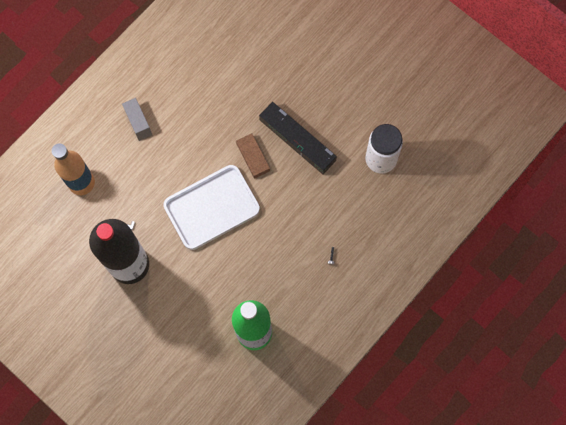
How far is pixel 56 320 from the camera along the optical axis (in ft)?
7.484

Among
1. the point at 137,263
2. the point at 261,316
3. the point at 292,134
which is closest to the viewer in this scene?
the point at 261,316

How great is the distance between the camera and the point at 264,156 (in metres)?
2.345

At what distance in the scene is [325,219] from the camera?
91.75 inches

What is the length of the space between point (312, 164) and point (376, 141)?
7.48 inches

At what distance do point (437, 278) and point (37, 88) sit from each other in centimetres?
135.2

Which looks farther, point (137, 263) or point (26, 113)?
point (26, 113)

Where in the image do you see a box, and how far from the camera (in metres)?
(252, 156), 2.345 metres

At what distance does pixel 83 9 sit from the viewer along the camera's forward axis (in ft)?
10.982

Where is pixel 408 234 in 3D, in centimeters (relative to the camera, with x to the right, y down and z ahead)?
(27.5, 4.9, 232.0)

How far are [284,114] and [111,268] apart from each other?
0.527 m

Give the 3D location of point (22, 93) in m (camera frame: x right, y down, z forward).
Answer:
(-0.803, -0.368, 3.280)

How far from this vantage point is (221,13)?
2456mm

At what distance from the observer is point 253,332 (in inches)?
81.25

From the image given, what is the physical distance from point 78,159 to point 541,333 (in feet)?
5.024

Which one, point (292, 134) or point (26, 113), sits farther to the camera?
point (26, 113)

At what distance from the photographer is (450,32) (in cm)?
243.8

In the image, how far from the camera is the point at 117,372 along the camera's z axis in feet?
7.389
